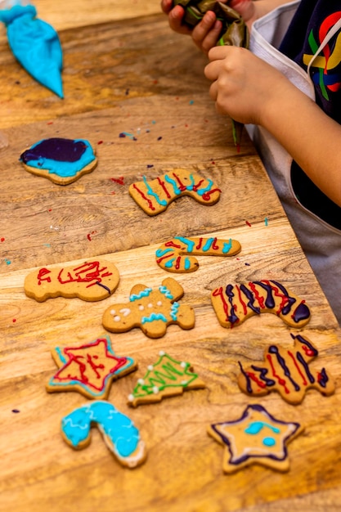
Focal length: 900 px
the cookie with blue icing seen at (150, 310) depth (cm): 75.2
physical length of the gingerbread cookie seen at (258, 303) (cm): 8.2
